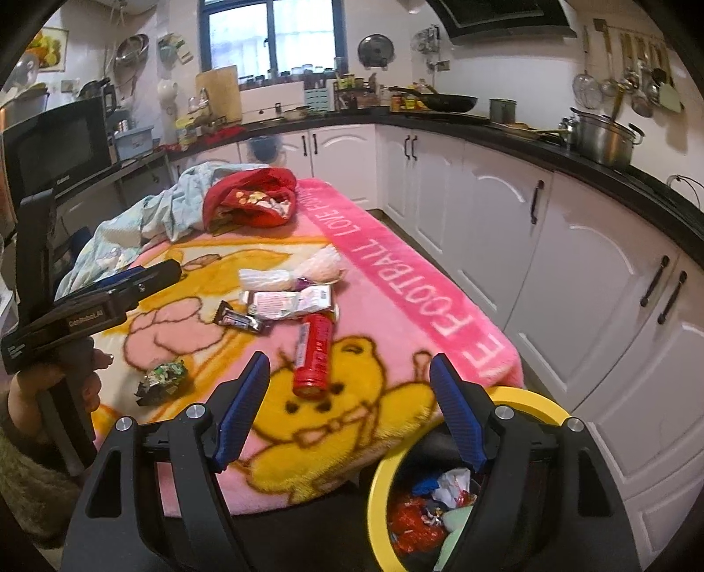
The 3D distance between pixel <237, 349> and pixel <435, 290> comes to 27 cm.
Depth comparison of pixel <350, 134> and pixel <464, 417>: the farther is pixel <350, 134>.
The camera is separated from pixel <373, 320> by 32 cm.
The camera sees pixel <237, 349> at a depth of 29 cm.
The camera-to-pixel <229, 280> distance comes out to 40 cm.
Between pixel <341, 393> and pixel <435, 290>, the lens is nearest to pixel <341, 393>.
